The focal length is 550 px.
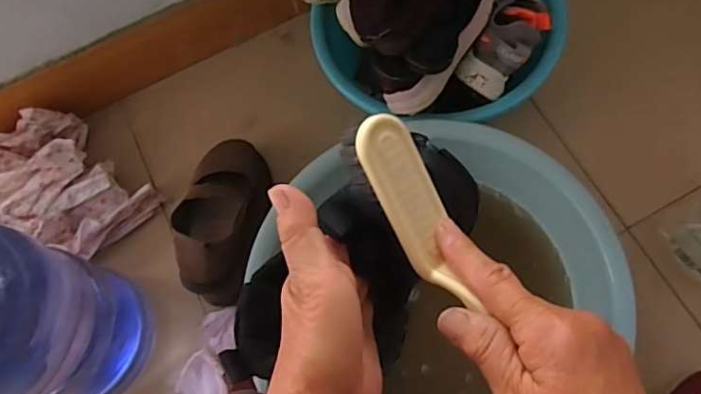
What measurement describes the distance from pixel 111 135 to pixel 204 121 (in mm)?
156

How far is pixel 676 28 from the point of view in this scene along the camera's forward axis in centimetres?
112.8

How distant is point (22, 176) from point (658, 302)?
94.4 cm

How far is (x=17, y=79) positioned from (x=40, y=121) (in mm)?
66

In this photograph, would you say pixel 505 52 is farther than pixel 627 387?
Yes

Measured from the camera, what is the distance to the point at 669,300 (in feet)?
2.496

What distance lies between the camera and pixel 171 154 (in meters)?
0.899

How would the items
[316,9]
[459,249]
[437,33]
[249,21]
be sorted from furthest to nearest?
[249,21]
[316,9]
[437,33]
[459,249]

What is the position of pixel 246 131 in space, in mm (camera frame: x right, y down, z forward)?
(-163, -104, 869)

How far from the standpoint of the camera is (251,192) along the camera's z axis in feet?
2.564

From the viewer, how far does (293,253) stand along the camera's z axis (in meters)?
0.277

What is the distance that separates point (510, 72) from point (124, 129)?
24.72 inches

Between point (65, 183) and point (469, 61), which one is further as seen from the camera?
point (65, 183)

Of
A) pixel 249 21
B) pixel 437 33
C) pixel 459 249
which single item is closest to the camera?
pixel 459 249

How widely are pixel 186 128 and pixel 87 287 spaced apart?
307 millimetres

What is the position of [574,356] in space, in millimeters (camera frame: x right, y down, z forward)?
(104, 73, 247)

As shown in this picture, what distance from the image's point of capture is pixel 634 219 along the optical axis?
80.7cm

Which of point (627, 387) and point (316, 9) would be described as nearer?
point (627, 387)

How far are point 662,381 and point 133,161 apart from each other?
872 mm

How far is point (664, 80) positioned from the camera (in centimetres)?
99.4

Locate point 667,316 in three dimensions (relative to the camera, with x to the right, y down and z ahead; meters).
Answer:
(0.457, 0.171, 0.764)

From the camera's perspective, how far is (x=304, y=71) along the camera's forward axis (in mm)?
917

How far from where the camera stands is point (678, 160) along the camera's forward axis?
0.827m
